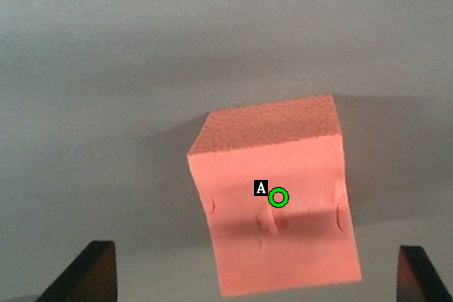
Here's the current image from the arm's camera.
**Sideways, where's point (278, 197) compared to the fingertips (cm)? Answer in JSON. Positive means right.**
{"right_cm": 0.7}

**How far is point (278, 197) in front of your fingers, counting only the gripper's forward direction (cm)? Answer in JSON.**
{"value_cm": 1.2}

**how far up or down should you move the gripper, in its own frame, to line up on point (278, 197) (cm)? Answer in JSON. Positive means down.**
{"down_cm": -2.3}

